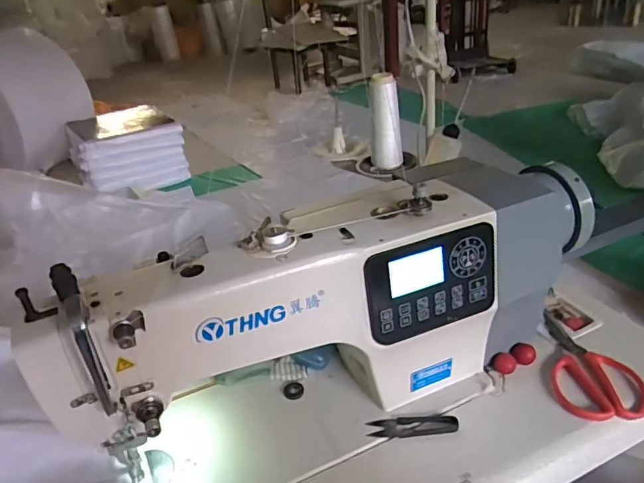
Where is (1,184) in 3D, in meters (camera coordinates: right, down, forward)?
(-0.874, -0.155, 1.388)

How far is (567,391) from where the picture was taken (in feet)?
1.953

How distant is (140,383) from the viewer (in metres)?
0.449

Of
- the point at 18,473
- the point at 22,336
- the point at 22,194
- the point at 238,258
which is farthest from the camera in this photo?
the point at 22,194

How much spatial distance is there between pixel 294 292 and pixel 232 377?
0.242 m

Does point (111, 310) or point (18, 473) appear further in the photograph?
point (18, 473)

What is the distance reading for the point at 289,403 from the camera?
2.032ft

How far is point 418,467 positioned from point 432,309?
0.540 feet

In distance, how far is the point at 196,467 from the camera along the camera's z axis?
1.823ft

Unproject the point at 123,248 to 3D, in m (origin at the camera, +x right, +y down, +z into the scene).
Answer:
(-0.480, 0.017, 1.232)

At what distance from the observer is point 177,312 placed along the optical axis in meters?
0.435

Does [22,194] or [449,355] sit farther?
[22,194]

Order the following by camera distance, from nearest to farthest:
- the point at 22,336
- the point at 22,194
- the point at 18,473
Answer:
the point at 22,336 < the point at 18,473 < the point at 22,194

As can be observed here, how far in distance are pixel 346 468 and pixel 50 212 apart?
115.5 centimetres

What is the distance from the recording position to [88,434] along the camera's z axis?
0.464 m

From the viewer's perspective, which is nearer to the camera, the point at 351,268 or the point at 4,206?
the point at 351,268

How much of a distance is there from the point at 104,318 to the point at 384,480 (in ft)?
1.058

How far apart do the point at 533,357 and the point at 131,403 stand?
0.471 m

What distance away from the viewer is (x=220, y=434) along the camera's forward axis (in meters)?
0.592

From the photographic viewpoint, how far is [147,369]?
447 mm

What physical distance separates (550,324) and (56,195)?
125.5 cm

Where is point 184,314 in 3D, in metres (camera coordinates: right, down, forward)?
(-0.119, 0.063, 0.438)

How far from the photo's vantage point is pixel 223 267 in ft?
1.543
